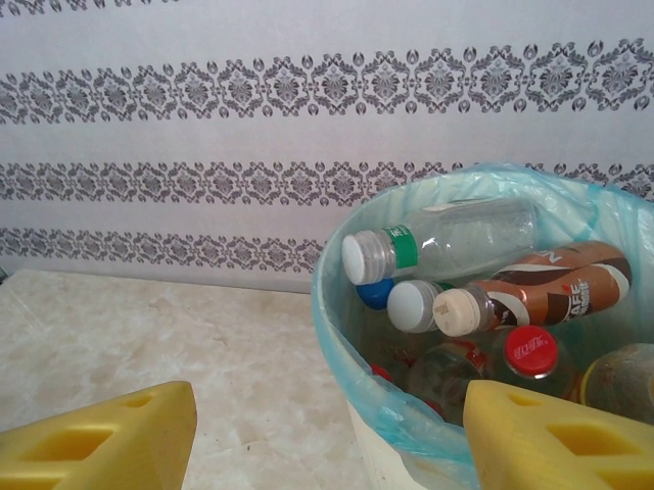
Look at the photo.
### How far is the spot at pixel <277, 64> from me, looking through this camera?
46.9 cm

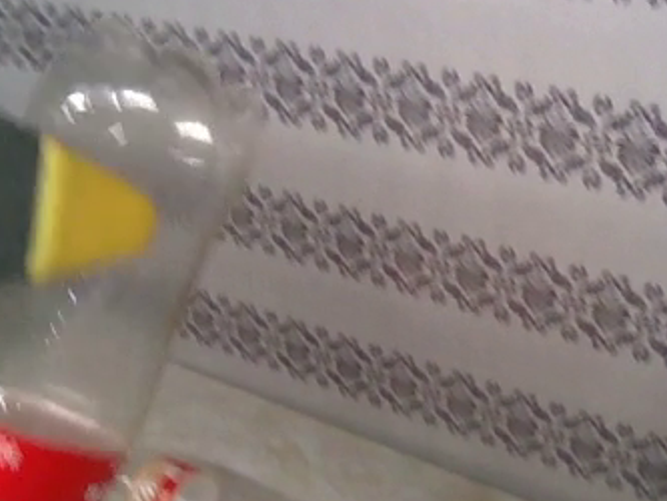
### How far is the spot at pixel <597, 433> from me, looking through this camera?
64.3 cm

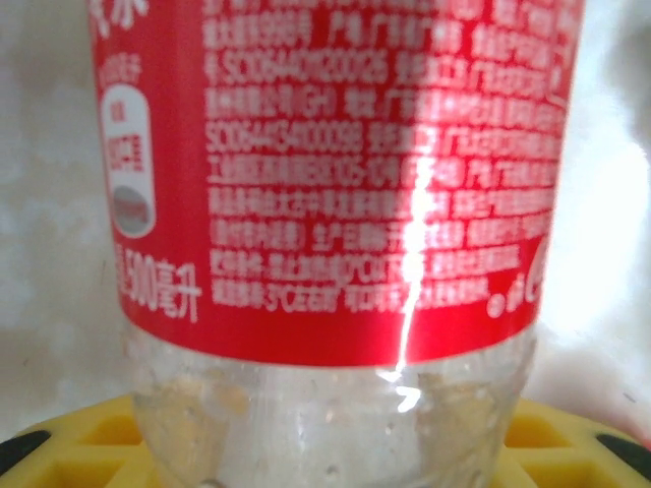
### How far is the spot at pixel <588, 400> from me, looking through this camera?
15.1 cm

